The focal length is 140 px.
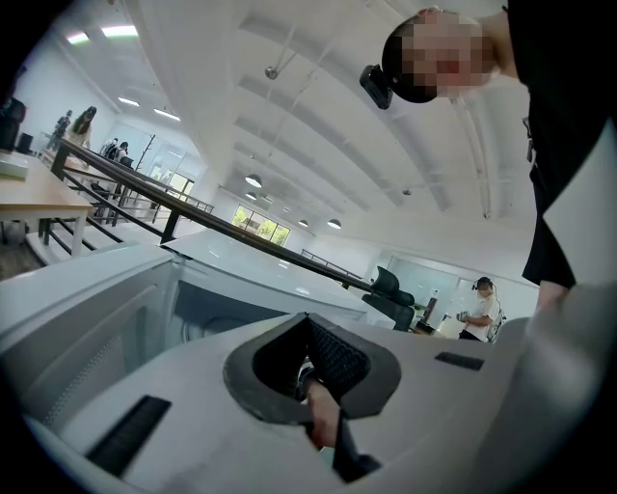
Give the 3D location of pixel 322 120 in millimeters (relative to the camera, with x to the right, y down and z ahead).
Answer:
(322, -2808, 2687)

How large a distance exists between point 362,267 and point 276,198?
442.5 centimetres

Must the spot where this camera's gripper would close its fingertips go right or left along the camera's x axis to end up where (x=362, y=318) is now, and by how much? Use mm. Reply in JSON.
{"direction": "right", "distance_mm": 99}

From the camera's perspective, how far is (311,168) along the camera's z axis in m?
4.27

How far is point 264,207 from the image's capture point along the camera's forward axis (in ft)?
19.29

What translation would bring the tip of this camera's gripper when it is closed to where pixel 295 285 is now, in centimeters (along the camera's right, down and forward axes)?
(-3.0, 1.8, 14.2)

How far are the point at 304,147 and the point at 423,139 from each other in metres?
2.96

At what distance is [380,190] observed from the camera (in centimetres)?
390.7

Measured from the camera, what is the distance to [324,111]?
2428mm

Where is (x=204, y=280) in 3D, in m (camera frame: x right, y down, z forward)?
(-0.120, 0.041, 0.146)

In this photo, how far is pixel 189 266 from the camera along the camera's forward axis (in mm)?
137

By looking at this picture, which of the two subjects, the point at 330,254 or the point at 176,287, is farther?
the point at 330,254

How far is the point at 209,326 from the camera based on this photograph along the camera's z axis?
28.9 cm

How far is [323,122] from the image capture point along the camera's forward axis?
2732 mm

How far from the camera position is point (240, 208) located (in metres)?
5.53

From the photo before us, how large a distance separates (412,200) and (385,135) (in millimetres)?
2153

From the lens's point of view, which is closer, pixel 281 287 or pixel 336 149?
pixel 281 287

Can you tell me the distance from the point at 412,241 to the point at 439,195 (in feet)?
4.92

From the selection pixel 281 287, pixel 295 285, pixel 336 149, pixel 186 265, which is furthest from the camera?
pixel 336 149

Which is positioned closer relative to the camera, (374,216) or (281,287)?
(281,287)

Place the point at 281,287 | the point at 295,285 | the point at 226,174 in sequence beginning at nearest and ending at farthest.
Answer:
the point at 281,287
the point at 295,285
the point at 226,174

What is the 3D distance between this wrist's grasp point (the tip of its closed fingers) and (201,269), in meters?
0.14

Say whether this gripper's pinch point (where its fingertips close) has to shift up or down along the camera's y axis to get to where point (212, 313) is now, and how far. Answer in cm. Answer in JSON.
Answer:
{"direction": "down", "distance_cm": 12.9}

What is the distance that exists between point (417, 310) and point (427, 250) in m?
2.33

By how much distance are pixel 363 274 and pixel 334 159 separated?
364.2 centimetres

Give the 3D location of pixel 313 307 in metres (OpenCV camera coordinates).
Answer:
(0.009, 0.098, 0.217)

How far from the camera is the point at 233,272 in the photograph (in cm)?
16.6
